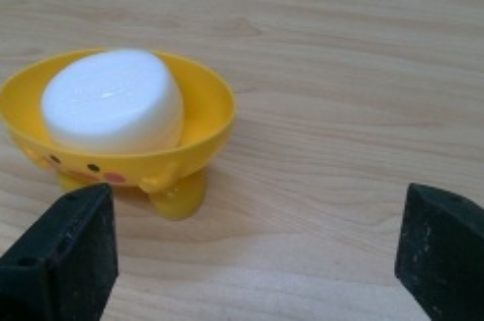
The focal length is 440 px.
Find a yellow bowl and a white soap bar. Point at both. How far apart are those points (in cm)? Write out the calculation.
Yellow bowl: pixel (165, 171), depth ≈ 19.4 cm
White soap bar: pixel (112, 100), depth ≈ 20.0 cm
Difference across the image ≈ 4.1 cm
Depth difference = 20.0 - 19.4 = 0.6 cm
Straight-line distance = sqrt(difference across the image^2 + depth difference^2) = sqrt(4.1^2 + 0.6^2) = 4.1 cm
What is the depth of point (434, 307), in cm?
8.7
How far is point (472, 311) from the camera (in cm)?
7.7
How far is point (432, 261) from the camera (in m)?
0.088
